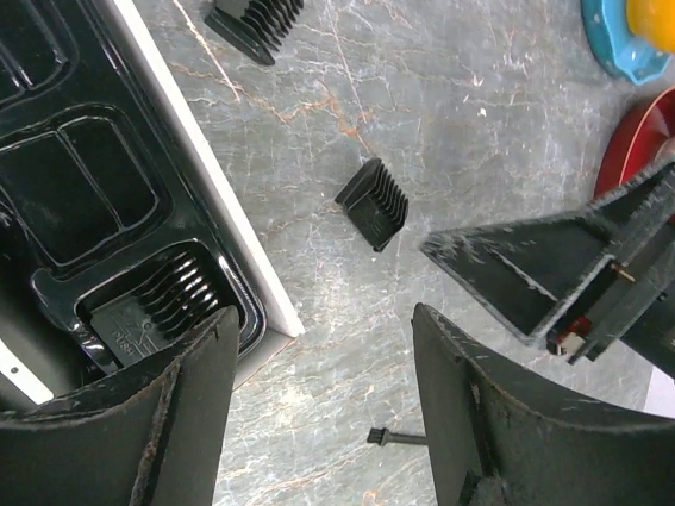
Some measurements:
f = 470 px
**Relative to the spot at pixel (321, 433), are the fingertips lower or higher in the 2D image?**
higher

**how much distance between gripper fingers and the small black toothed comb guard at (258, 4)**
17.8 cm

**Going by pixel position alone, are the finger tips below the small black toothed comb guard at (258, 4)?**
yes

